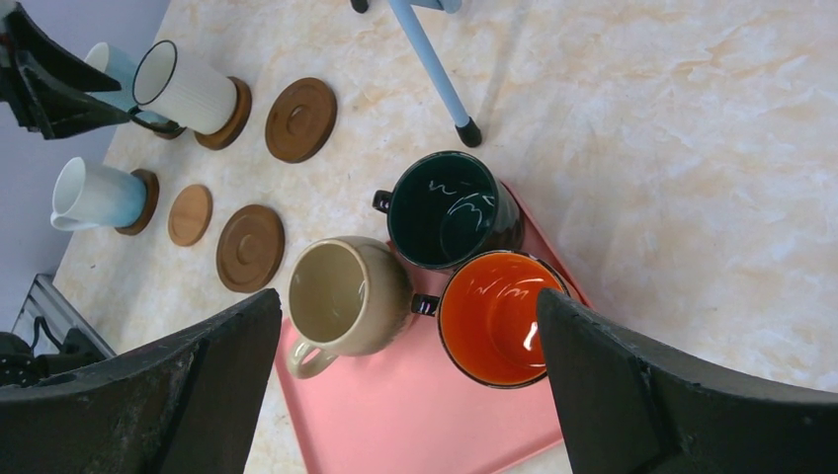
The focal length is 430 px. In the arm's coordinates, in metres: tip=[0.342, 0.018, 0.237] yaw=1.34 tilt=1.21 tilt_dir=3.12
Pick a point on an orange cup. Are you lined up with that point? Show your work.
Orange cup: pixel (484, 306)
Where the gripper would land if lowered vertically: (543, 337)
Gap right in the image ~ -0.036 m
Gap up in the image ~ 0.023 m
Image right, in the arm's axes = (cos(yaw), sin(yaw)) = (cos(1.34), sin(1.34)) = (0.229, 0.973)
Image up, in the arm's axes = (-sin(yaw), cos(yaw)) = (-0.973, 0.229)
Move = gap right * image right + gap up * image up = -0.036 * (0.229, 0.973) + 0.023 * (-0.973, 0.229) = (-0.031, -0.030) m
Target = tip + move = (0.342, 0.018) + (-0.031, -0.030) = (0.311, -0.012) m
Length of the move = sqrt((-0.031)**2 + (-0.030)**2) = 0.043 m
Lined up (within 0.02 m)? 0.043 >= 0.02, so no
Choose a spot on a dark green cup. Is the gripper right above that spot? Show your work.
Dark green cup: pixel (449, 206)
Where the gripper would land if lowered vertically: (543, 337)
Gap right in the image ~ -0.070 m
Gap up in the image ~ 0.115 m
Image right, in the arm's axes = (cos(yaw), sin(yaw)) = (cos(1.34), sin(1.34)) = (0.229, 0.973)
Image up, in the arm's axes = (-sin(yaw), cos(yaw)) = (-0.973, 0.229)
Move = gap right * image right + gap up * image up = -0.070 * (0.229, 0.973) + 0.115 * (-0.973, 0.229) = (-0.128, -0.042) m
Target = tip + move = (0.342, 0.018) + (-0.128, -0.042) = (0.214, -0.024) m
Length of the move = sqrt((-0.128)**2 + (-0.042)**2) = 0.135 m
Lined up (within 0.02 m)? 0.135 >= 0.02, so no
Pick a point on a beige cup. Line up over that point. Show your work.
Beige cup: pixel (350, 290)
Where the gripper would land if lowered vertically: (543, 337)
Gap right in the image ~ -0.157 m
Gap up in the image ~ 0.043 m
Image right, in the arm's axes = (cos(yaw), sin(yaw)) = (cos(1.34), sin(1.34)) = (0.229, 0.973)
Image up, in the arm's axes = (-sin(yaw), cos(yaw)) = (-0.973, 0.229)
Move = gap right * image right + gap up * image up = -0.157 * (0.229, 0.973) + 0.043 * (-0.973, 0.229) = (-0.078, -0.143) m
Target = tip + move = (0.342, 0.018) + (-0.078, -0.143) = (0.264, -0.125) m
Length of the move = sqrt((-0.078)**2 + (-0.143)**2) = 0.163 m
Lined up before the move (within 0.02 m)? 0.163 >= 0.02, so no
